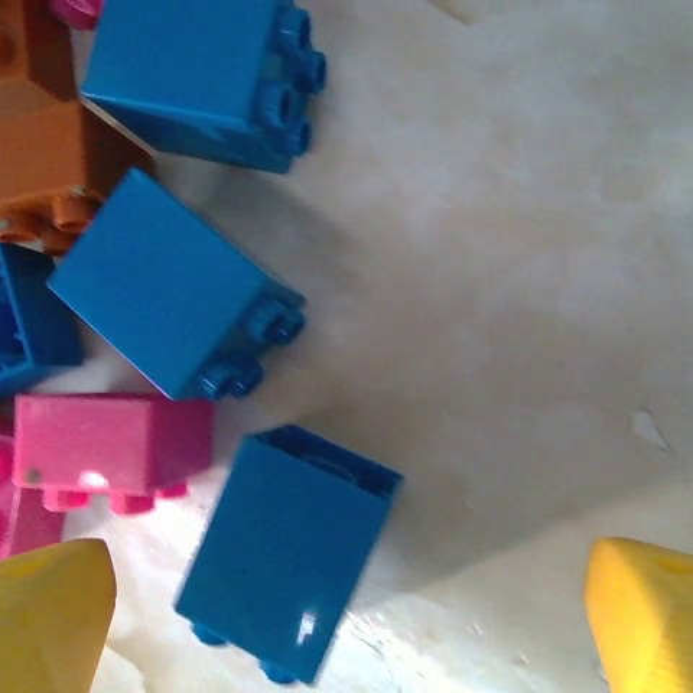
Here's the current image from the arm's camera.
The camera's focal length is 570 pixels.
If the robot exchanged the positions of the pink brick at (133, 448) and the short blue brick at (303, 508), would the pink brick at (133, 448) appear on the left or right of the short blue brick at (303, 508)?
Answer: right
If the arm adds an item to the left end of the row formed by the short blue brick at (303, 508) and the pink brick at (133, 448), which one does it go next to, the pink brick at (133, 448) or the short blue brick at (303, 508)?
Answer: the pink brick
Turn the image a quarter turn anticlockwise: which of the short blue brick at (303, 508) or the square blue brick at (168, 292) is then nearer the right-hand edge?
Answer: the short blue brick
